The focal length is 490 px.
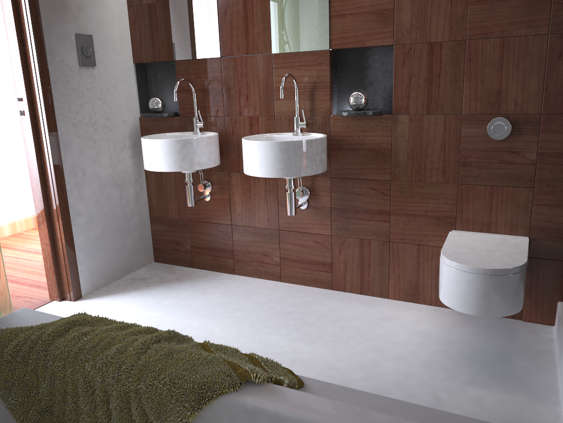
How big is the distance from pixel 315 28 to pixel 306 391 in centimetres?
185

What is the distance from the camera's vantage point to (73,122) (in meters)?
2.59

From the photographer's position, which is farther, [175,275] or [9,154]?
[9,154]

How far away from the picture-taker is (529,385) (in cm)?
181

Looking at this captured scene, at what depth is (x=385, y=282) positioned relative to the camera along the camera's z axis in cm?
256

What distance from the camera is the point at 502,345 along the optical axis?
2084 millimetres

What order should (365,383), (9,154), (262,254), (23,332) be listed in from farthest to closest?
(9,154)
(262,254)
(365,383)
(23,332)

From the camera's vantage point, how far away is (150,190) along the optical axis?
3.12 metres

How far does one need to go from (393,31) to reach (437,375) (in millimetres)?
1509

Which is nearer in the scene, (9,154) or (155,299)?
(155,299)

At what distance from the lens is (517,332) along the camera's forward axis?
2.19 meters

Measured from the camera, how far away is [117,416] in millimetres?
1106

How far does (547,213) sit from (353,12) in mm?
1264

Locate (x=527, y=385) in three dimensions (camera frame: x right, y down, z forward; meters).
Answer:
(0.91, 0.64, 1.81)

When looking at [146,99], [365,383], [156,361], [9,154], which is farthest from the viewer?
[9,154]

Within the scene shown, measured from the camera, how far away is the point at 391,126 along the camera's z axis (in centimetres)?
235

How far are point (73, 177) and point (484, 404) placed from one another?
87.1 inches

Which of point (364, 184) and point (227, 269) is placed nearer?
point (364, 184)

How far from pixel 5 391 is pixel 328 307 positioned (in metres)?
1.61

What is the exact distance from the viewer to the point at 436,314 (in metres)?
2.39

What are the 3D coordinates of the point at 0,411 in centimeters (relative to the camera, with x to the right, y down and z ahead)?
(-70, 50, 122)

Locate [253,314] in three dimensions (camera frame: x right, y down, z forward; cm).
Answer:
(-14, 52, 246)

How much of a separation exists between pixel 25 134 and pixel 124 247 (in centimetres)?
87
